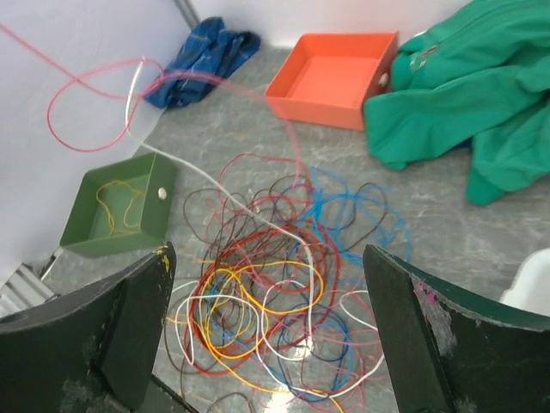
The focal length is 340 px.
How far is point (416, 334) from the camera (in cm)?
9.7
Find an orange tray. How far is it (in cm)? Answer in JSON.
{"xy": [333, 70], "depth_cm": 68.4}
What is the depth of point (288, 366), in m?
0.433
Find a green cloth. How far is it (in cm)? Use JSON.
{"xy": [470, 77], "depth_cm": 42.5}
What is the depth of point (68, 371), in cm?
7.2
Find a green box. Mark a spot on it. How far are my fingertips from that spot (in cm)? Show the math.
Where the fingertips would meet: at (268, 254), depth ≈ 14.9 cm
Green box: at (79, 241), depth ≈ 66.5 cm
Ahead = object depth − fingertip depth = 66.5 − 14.9 = 51.6 cm
Right of the fingertips ≈ -38.5 cm
Down from the fingertips ≈ 4.7 cm
Straight-line distance = √(ahead² + right² + down²) = √(51.6² + (-38.5)² + 4.7²) = 64.6 cm
